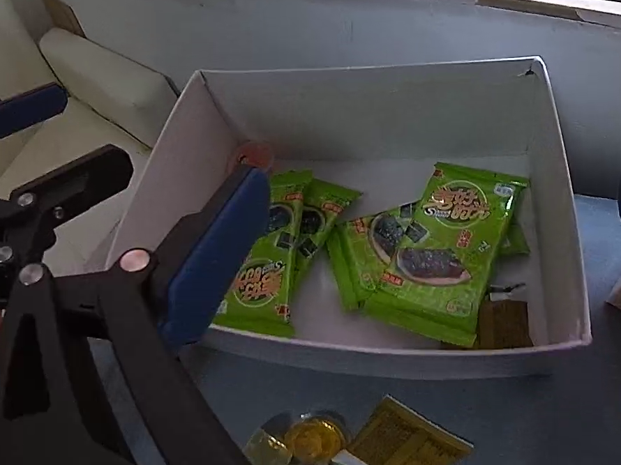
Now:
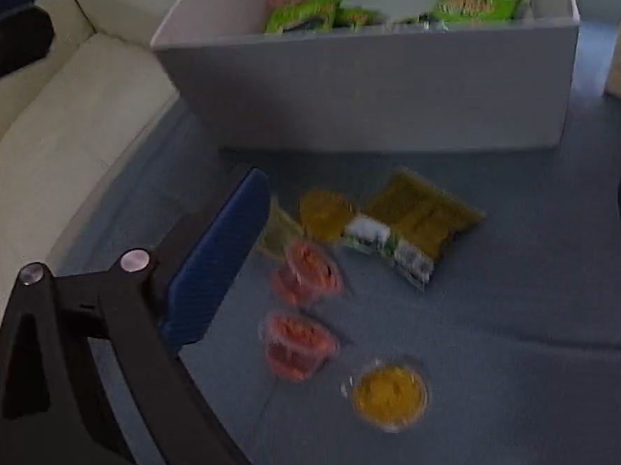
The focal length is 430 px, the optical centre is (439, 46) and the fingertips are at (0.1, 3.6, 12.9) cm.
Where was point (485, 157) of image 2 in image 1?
[473, 385]
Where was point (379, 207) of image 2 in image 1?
[366, 444]
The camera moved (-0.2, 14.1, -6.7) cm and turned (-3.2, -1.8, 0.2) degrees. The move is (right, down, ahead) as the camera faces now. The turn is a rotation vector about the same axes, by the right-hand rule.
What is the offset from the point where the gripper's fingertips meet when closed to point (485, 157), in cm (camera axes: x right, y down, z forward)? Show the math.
In image 1: (473, 385)
Lens distortion: too large to triangulate
Depth by eye ≈ 30.8 cm
Right of the camera ≈ 3.3 cm
Down from the camera ≈ 8.2 cm
Offset = (right, down, depth) − fingertips = (3.3, 8.2, 30.8) − (0.1, 3.6, 12.9) = (3.2, 4.6, 17.9) cm
Between the fingers? no
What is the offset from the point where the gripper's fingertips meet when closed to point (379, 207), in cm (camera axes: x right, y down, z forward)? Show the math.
In image 1: (366, 444)
Lens distortion: too large to triangulate
Depth by eye ≈ 26.7 cm
Right of the camera ≈ -3.9 cm
Down from the camera ≈ 10.6 cm
Offset = (right, down, depth) − fingertips = (-3.9, 10.6, 26.7) − (0.1, 3.6, 12.9) = (-4.0, 7.0, 13.8) cm
Between the fingers? no
